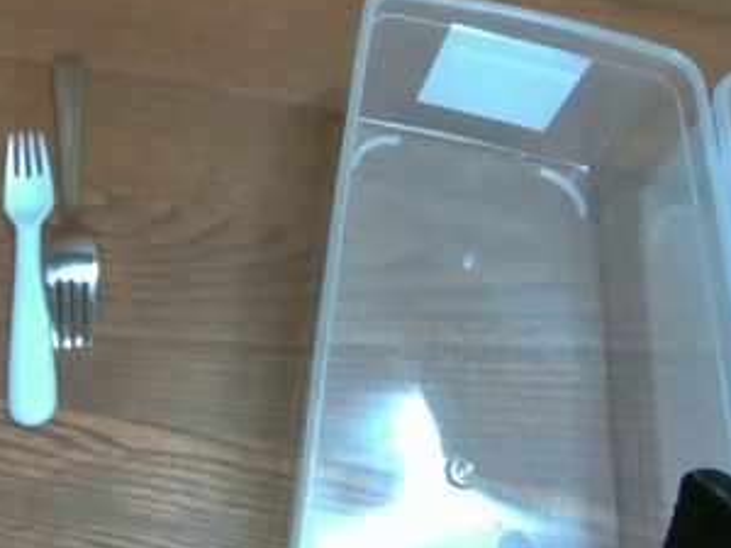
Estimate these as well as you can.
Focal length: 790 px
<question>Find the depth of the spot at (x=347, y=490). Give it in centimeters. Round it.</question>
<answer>38</answer>
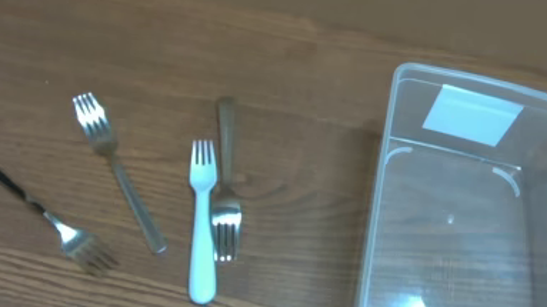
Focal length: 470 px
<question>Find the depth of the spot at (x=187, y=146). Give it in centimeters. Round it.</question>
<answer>48</answer>
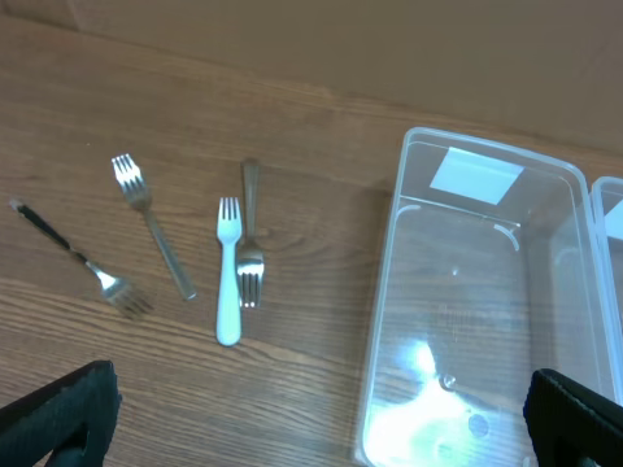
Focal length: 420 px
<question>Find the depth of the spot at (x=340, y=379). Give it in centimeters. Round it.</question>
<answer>38</answer>
